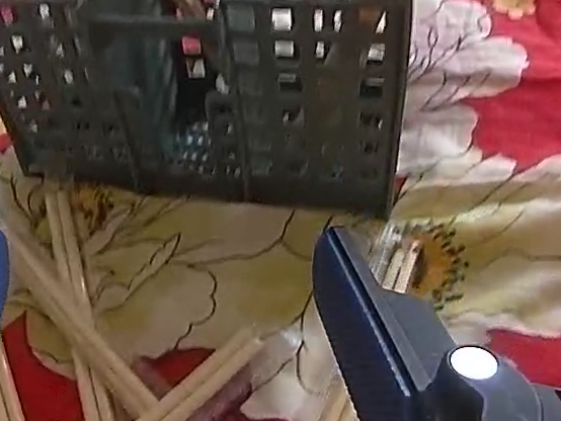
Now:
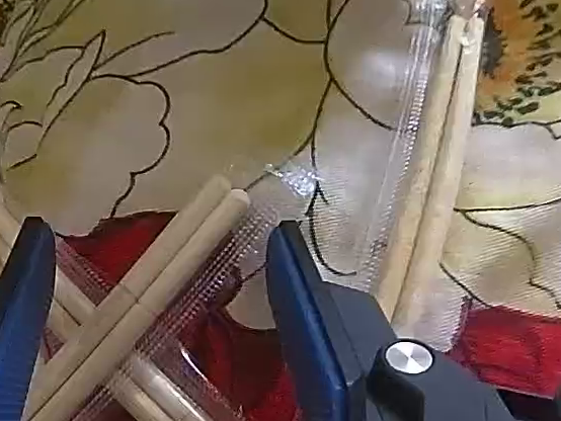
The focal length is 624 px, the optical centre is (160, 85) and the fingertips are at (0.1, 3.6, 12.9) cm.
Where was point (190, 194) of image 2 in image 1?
[225, 339]
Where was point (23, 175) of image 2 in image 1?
[113, 316]
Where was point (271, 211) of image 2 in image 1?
[275, 353]
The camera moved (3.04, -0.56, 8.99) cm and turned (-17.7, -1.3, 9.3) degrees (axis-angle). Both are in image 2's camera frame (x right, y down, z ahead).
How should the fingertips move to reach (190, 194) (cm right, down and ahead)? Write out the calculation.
Same point in image 1: (225, 339)
Lens distortion: too large to triangulate
Depth by eye ≈ 13.6 cm
Right of the camera = (x - centre x) · depth / focal length = (190 - 160) · 13.6 / 624 = 0.7 cm
Down from the camera = (y - centre y) · depth / focal length = (194 - 85) · 13.6 / 624 = 2.4 cm
Offset = (right, down, depth) - fingertips = (0.7, 2.4, 13.6) - (0.1, 3.6, 12.9) = (0.6, -1.2, 0.7) cm
Between the fingers? maybe
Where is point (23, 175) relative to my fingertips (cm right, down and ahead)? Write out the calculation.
Same point in image 1: (113, 316)
Lens distortion: noticeable, but triangulation still works here
With the camera's turn undone = (113, 316) rotated by (17.7, 1.3, -9.3) degrees = (150, 117)
Disparity in x = 150 - 23 = 127 px
Pixels from centre = 150 - 160 = -10 px
Depth = (focal length · move right - pixels from centre · move ahead) / disparity = (624 · 3.04 - (-10) · 8.99) / 127 = (1896.96 - (-89.9)) / 127 = 1986.86 / 127 = 15.6 cm
Right of the camera = (x - centre x) · depth / focal length = (23 - 160) · 15.6 / 624 = -3.4 cm
Down from the camera = (y - centre y) · depth / focal length = (175 - 85) · 15.6 / 624 = 2.2 cm
Offset = (right, down, depth) - fingertips = (-3.4, 2.2, 15.6) - (0.1, 3.6, 12.9) = (-3.5, -1.4, 2.7) cm
Between the fingers? no
